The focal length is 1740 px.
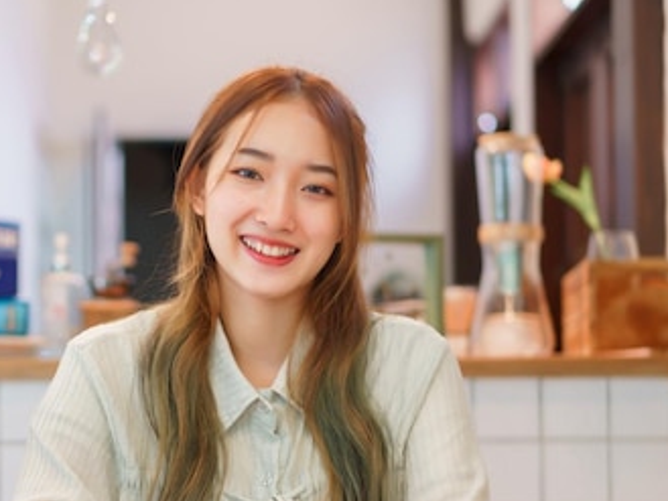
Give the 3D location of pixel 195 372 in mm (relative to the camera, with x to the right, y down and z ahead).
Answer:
(-157, 139, 1975)

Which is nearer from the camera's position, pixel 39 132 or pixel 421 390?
pixel 421 390

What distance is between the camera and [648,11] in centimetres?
388

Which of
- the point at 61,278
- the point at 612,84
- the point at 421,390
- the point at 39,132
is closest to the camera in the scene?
the point at 421,390

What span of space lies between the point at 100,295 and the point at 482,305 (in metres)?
0.85

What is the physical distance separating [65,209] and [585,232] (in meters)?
2.37

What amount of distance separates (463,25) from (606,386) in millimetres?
4400

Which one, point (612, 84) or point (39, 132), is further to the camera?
point (39, 132)

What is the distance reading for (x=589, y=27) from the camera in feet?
18.7

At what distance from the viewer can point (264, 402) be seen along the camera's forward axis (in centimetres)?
197

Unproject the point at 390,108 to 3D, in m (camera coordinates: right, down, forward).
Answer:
(0.24, -0.61, 7.50)

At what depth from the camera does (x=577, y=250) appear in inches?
241

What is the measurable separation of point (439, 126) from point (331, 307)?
561cm

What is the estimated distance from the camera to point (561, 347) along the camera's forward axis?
4.93 metres

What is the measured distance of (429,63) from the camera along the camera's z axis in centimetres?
756

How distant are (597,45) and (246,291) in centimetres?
382

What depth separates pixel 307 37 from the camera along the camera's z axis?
7504mm

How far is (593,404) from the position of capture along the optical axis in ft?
10.8

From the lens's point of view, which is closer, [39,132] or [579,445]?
[579,445]

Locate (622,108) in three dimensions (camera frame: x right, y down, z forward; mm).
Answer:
(651, -321, 4004)

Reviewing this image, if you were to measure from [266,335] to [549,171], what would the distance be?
1713 mm

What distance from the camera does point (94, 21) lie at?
4124 mm

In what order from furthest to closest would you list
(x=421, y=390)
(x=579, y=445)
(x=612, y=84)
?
(x=612, y=84), (x=579, y=445), (x=421, y=390)
